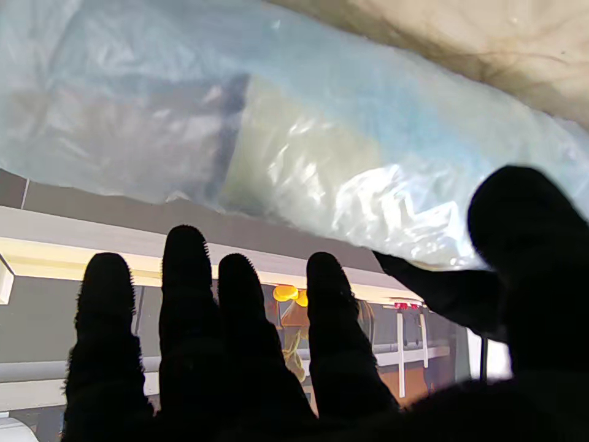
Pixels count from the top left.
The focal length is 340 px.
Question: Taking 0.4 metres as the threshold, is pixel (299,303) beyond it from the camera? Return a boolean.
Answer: true

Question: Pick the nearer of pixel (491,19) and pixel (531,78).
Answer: Pixel (491,19) is nearer the lens.

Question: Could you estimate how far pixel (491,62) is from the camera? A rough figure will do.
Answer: Estimated at 0.15 metres.

